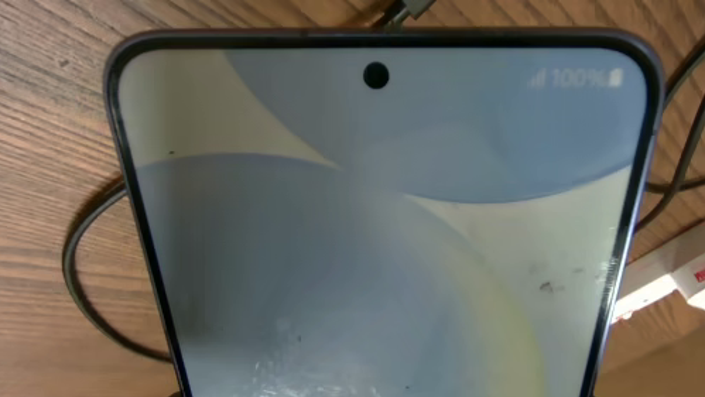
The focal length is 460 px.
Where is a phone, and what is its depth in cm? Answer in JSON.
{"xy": [383, 178], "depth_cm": 6.6}
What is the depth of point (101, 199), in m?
0.187
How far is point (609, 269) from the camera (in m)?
0.070
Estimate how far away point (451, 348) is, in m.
0.078
